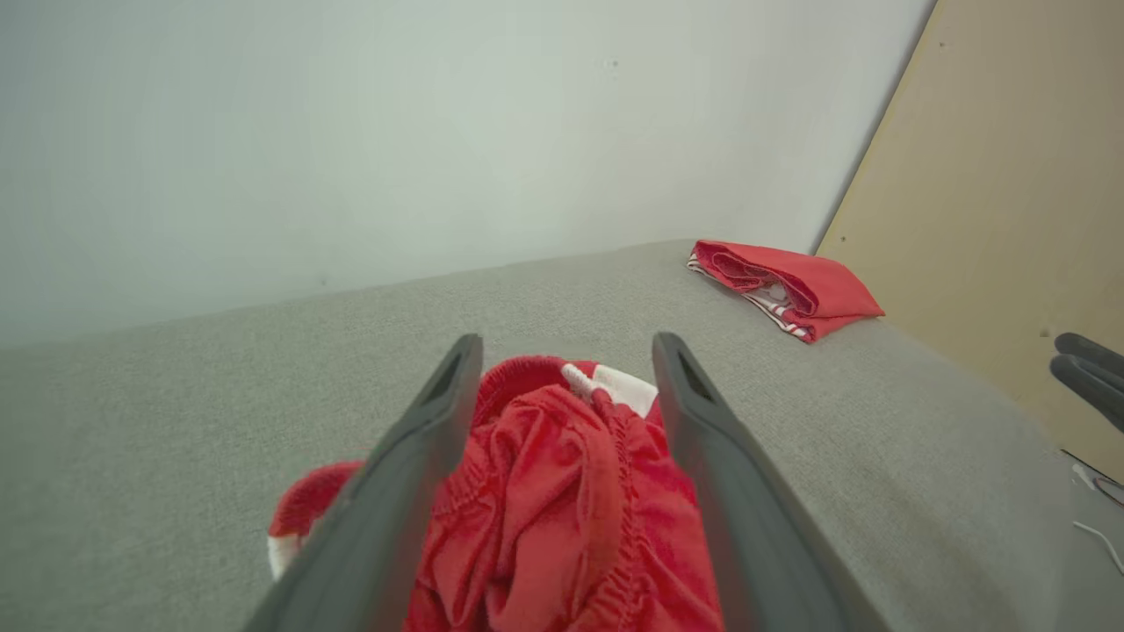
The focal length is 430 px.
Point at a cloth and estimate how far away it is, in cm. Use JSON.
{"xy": [802, 288], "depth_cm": 39.9}
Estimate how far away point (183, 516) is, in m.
0.167
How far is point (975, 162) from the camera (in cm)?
84.3
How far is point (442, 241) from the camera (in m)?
0.590
